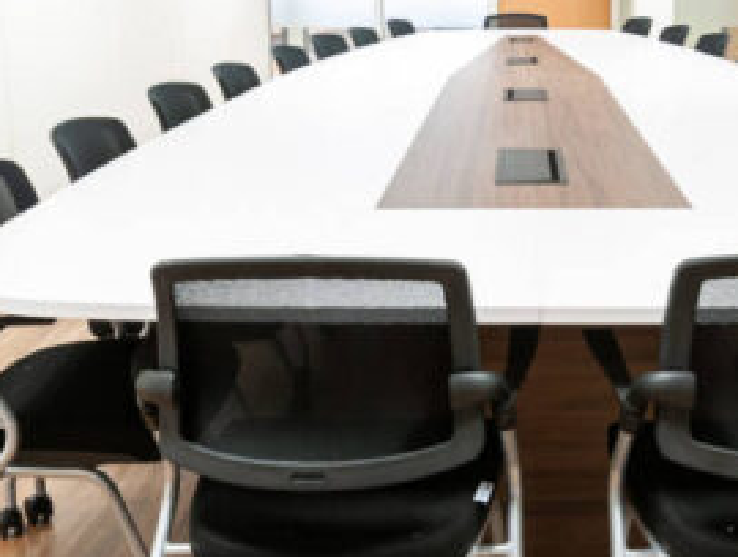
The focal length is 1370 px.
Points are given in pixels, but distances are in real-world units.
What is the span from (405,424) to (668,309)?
0.41m

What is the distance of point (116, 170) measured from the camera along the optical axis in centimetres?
325

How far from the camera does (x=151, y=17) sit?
8531 mm

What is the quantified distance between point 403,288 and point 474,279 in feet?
0.78

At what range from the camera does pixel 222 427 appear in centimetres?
198

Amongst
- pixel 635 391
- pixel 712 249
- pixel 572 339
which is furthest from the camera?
pixel 572 339

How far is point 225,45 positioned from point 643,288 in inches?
354

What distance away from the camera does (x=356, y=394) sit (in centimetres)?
193

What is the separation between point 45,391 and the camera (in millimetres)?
2673

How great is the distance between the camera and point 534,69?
593 centimetres

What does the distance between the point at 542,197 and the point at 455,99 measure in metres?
1.98

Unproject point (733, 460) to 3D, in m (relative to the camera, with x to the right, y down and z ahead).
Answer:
(0.50, 0.25, 1.84)

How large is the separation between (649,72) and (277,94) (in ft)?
5.43

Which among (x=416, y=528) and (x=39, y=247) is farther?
(x=39, y=247)

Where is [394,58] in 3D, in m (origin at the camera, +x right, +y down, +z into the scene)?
(0.13, -1.02, 6.44)

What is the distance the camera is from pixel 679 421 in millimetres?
1855

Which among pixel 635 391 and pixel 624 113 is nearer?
pixel 635 391

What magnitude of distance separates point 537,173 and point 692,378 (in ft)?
4.48

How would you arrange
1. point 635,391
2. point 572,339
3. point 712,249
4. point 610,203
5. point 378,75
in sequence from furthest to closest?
1. point 378,75
2. point 572,339
3. point 610,203
4. point 712,249
5. point 635,391

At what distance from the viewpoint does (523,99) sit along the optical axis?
15.6 ft

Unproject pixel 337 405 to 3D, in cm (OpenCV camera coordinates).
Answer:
(-4, 18, 194)

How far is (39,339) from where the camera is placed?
4993 mm

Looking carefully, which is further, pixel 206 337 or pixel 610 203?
pixel 610 203
